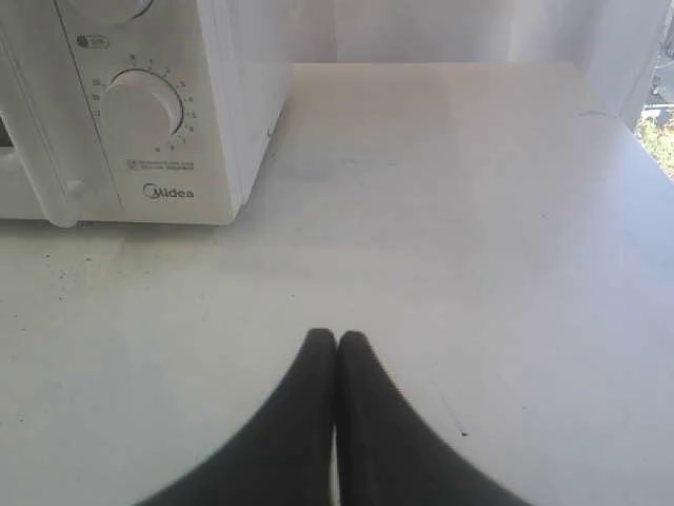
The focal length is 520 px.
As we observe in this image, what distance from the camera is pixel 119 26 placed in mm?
300

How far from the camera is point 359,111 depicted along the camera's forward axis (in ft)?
1.92

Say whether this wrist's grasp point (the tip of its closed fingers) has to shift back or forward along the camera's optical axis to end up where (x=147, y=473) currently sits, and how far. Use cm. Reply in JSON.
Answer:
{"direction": "forward", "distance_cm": 13.9}

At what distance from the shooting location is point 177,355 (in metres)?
0.32

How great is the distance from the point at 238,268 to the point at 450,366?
0.17 meters

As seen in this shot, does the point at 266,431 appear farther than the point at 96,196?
No

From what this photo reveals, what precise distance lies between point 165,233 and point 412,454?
37.5 centimetres

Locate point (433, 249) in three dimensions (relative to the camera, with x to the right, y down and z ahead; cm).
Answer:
(7.3, 1.3, 38.9)

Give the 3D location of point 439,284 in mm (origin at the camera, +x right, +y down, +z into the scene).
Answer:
(72, 37, 359)

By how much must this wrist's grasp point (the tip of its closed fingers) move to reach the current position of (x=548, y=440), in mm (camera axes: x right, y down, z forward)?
(109, 74, 146)

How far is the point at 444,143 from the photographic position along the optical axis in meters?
0.52

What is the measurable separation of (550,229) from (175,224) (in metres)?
0.30

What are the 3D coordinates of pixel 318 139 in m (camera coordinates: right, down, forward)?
(-0.018, -0.094, 0.534)

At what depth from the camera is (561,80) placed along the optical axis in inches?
24.95

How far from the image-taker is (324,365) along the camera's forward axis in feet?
0.32

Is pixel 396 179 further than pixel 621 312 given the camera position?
Yes

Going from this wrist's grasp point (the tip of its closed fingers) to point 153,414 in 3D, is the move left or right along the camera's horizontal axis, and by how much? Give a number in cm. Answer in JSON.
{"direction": "left", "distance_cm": 9.9}

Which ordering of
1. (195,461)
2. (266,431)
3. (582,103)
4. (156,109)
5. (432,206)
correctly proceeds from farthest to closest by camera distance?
(582,103), (432,206), (156,109), (195,461), (266,431)

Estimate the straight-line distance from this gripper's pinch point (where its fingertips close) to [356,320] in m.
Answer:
0.22

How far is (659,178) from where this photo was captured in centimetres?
45.7

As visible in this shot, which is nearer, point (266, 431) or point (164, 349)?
point (266, 431)

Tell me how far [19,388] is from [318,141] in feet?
1.10

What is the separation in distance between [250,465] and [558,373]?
10.82 inches

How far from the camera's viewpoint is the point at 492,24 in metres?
0.73

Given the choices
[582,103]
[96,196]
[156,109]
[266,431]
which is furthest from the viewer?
[582,103]

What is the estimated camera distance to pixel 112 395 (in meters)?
0.29

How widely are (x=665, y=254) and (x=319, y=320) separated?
25.4cm
